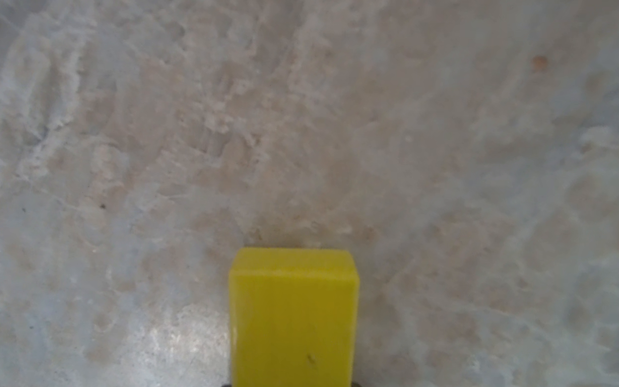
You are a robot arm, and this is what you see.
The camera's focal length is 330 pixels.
Measured in 3D, the distance from the surface at (220, 241) to the yellow block at (293, 336) is 3.1 centimetres.
A string stretched from the surface at (427, 255) to the surface at (291, 48) would measure 6.1 centimetres.
For the surface at (55, 6) versus the surface at (427, 365), closer to the camera is the surface at (55, 6).
The camera depth at the surface at (333, 188) is 8.6 centimetres.
The estimated depth of the surface at (291, 48) from the camera is 7.9 centimetres.
The image puts the yellow block at (293, 336) at a depth of 7.5 centimetres.
The surface at (427, 255) appears at a camera distance of 9.1 centimetres.
Measured in 3D, the distance from the surface at (427, 365) to the surface at (215, 40) is 10.1 centimetres.
